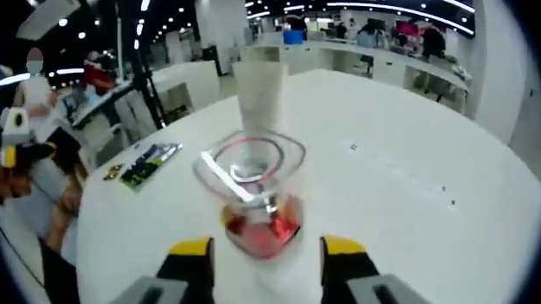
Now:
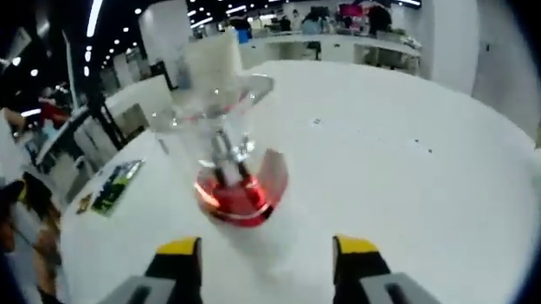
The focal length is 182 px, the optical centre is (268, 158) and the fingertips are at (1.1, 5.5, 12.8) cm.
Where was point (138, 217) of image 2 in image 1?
[165, 202]
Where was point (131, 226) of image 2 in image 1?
[155, 208]
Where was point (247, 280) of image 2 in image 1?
[249, 288]
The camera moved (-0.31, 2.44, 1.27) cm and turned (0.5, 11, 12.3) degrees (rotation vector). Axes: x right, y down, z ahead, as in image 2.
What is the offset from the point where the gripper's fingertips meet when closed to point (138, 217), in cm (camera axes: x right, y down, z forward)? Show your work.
In image 1: (165, 202)
Lens distortion: too large to triangulate
Depth by eye: about 22.2 cm
Right of the camera: about -20.4 cm
Down from the camera: about 9.3 cm
Offset = (right, down, depth) - fingertips = (-20.4, 9.3, 22.2) - (1.1, 5.5, 12.8) = (-21.5, 3.8, 9.4) cm
Between the fingers? no
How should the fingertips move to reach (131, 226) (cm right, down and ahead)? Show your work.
In image 1: (155, 208)
Lens distortion: too large to triangulate
Depth by eye: about 21.0 cm
Right of the camera: about -21.5 cm
Down from the camera: about 10.6 cm
Offset = (right, down, depth) - fingertips = (-21.5, 10.6, 21.0) - (1.1, 5.5, 12.8) = (-22.6, 5.1, 8.2) cm
Between the fingers? no
